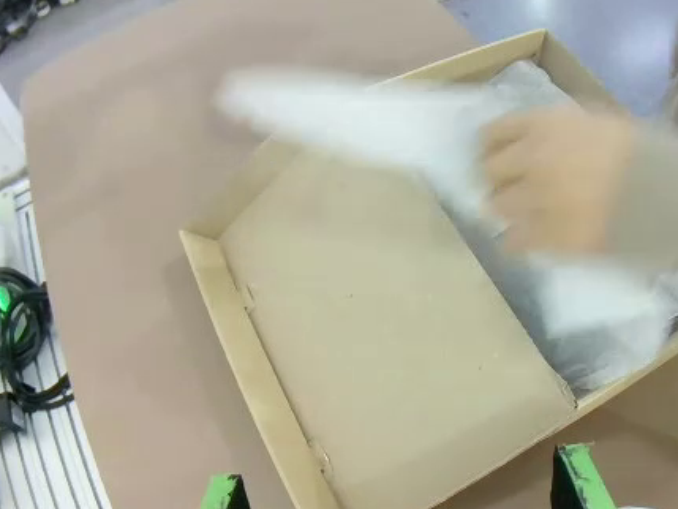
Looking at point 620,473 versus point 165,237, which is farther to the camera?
point 165,237

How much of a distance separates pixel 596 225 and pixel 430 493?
0.240 metres

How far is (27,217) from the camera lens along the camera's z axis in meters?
0.770

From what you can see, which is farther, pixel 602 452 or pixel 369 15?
pixel 369 15

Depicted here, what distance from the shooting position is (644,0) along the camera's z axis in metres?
1.780

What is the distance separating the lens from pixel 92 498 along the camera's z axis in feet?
1.803

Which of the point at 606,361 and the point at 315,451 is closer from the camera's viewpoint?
the point at 606,361

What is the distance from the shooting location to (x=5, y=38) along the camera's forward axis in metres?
2.323

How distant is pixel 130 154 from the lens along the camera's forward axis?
0.718 meters

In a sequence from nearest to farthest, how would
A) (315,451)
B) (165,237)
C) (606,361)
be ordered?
(606,361), (315,451), (165,237)

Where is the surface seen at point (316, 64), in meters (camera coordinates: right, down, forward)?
(-0.031, -0.242, 0.707)

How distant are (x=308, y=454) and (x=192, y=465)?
11.7cm

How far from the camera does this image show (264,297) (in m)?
0.530

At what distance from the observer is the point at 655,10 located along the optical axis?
1.743 meters

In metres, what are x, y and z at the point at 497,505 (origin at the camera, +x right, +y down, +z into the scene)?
(0.122, 0.198, 0.414)

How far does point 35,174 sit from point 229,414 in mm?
496

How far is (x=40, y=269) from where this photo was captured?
0.707m

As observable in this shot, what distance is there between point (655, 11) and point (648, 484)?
193.5cm

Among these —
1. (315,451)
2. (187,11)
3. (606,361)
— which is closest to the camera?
(606,361)

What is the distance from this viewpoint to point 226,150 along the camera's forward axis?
672 millimetres

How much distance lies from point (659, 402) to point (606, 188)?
0.272 meters

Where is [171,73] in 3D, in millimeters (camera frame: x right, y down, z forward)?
(-243, -260, 782)

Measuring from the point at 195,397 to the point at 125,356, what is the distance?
10.0cm
